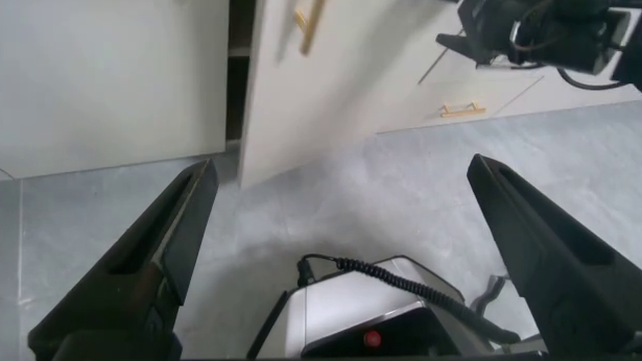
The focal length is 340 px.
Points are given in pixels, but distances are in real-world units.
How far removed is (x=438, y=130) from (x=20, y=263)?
112.3 cm

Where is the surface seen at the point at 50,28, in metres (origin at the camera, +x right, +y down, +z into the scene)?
(-0.304, -0.171, 0.378)

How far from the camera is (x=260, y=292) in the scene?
78.3cm

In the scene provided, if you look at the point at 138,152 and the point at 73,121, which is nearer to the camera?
the point at 73,121

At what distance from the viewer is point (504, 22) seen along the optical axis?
34.9 cm

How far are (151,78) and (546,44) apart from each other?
0.498 m

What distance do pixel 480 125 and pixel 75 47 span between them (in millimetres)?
1138

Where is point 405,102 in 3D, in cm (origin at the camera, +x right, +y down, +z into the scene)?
(19.1, -17.6, 77.0)

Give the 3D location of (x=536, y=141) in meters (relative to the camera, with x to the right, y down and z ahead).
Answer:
(0.773, -0.141, 1.214)

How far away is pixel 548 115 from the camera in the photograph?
1281 millimetres

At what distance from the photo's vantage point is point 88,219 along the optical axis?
732 mm

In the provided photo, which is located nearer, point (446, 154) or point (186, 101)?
point (186, 101)

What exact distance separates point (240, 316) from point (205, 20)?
0.605 metres

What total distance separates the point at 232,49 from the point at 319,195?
48.4 cm

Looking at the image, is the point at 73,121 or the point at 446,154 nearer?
the point at 73,121

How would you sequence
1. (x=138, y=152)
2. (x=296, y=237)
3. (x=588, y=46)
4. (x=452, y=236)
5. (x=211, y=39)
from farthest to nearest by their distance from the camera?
(x=452, y=236)
(x=296, y=237)
(x=138, y=152)
(x=211, y=39)
(x=588, y=46)

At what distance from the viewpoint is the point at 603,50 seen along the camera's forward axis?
304mm

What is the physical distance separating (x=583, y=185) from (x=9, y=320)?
167.6 centimetres

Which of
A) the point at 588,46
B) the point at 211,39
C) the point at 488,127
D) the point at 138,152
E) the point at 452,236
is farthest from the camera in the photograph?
the point at 488,127

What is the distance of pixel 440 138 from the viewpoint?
1.095m

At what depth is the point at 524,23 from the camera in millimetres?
330

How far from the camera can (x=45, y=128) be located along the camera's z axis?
517 mm

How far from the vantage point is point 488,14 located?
361 millimetres
